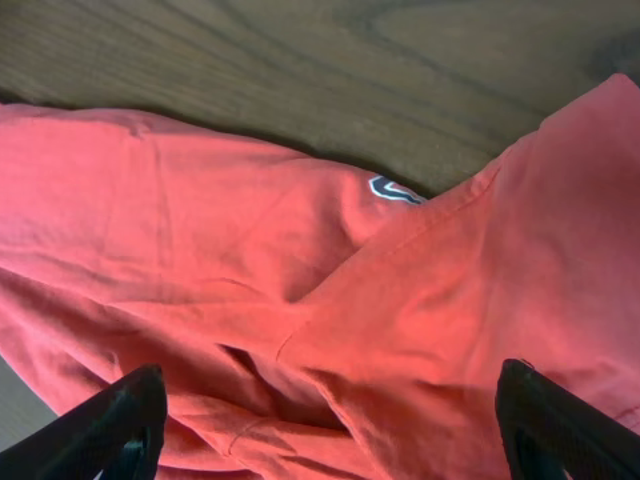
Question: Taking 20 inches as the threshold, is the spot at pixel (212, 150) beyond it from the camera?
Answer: No.

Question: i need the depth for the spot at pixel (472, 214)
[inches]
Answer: 8.1

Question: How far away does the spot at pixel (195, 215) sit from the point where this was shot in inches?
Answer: 10.1

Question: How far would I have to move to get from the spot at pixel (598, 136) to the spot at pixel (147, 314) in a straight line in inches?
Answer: 9.9

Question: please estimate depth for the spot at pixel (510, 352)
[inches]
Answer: 7.8

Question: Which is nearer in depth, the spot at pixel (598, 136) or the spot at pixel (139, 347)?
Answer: spot at pixel (598, 136)

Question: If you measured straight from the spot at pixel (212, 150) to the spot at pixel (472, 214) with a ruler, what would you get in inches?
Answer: 5.9

